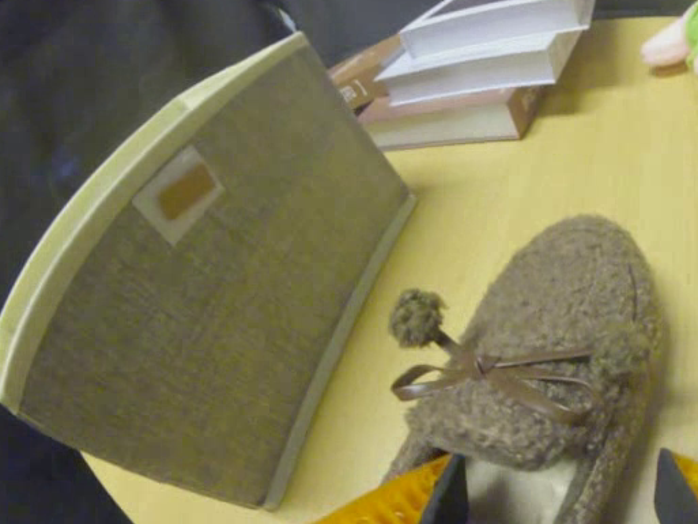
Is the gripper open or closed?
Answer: Open
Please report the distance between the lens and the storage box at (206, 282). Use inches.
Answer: around 8.7 inches
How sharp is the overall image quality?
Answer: Slightly soft and grainy
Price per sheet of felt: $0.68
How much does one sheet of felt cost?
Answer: One sheet of felt costs $0.68.
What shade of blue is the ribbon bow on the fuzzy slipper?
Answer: It's brown, not blue
